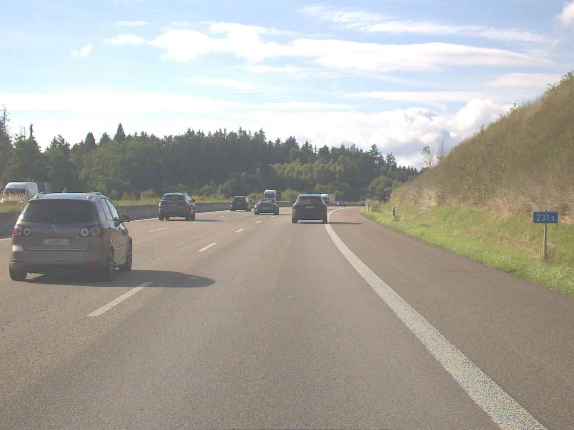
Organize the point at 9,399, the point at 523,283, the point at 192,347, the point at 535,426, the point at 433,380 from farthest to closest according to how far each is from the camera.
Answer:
1. the point at 523,283
2. the point at 192,347
3. the point at 433,380
4. the point at 9,399
5. the point at 535,426

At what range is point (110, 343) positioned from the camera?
12.5 meters

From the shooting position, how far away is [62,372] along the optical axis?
417 inches

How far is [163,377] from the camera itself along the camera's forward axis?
10278 mm

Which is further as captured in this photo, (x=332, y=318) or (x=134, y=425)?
(x=332, y=318)

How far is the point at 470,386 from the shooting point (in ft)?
32.0

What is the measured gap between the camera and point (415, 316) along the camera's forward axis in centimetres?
1544

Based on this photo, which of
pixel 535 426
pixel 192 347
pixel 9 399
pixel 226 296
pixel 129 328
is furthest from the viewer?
pixel 226 296

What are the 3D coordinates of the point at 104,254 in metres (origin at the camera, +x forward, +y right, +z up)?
(19.45, -2.89, -0.62)

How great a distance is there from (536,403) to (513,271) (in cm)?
1564

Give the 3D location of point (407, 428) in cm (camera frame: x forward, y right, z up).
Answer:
(810, 79, -140)

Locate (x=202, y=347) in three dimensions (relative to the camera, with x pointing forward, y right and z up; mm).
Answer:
(12287, -844, -1315)

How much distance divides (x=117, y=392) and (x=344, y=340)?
399 centimetres

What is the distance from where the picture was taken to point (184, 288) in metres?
19.7

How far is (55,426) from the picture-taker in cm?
809

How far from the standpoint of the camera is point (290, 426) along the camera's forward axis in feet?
26.5

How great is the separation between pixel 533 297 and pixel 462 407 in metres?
9.75

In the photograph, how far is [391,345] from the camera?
1246 cm

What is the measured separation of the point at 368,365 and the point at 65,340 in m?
3.50

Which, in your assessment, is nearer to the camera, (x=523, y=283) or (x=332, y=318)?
(x=332, y=318)

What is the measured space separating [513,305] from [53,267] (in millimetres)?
7199

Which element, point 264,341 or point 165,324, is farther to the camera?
point 165,324

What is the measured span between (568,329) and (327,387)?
16.6 ft
